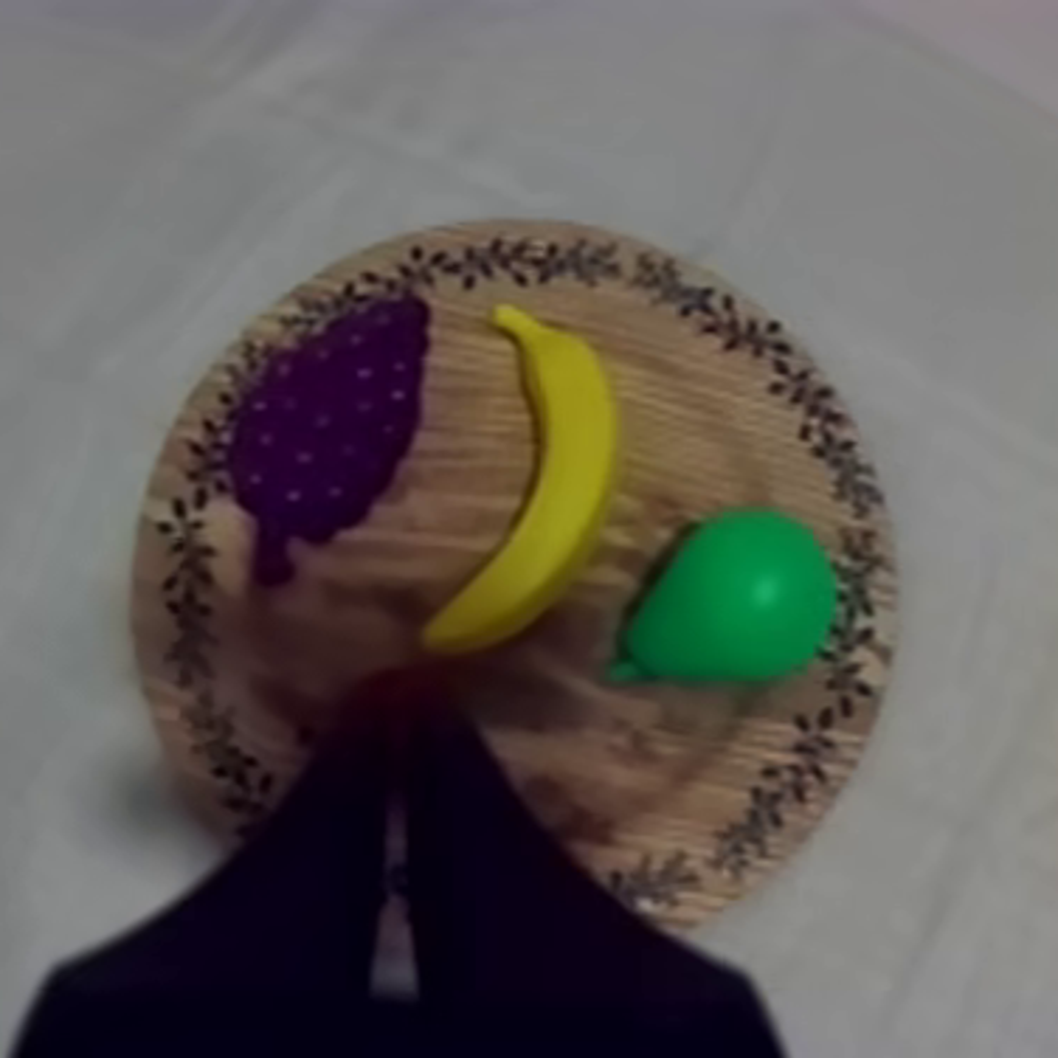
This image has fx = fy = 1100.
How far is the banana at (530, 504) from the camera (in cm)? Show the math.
Real span ~ 12.6 cm
Edge pixels: (500, 641), (568, 333)
Apparent span = sqrt((568 - 500)**2 + (641 - 333)**2) = 315 px
Distance = focal length * real span / apparent span = 1100 * 12.6 / 315 = 44.0 cm
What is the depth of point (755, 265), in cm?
47.0
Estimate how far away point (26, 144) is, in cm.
49.8
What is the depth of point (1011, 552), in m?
0.433
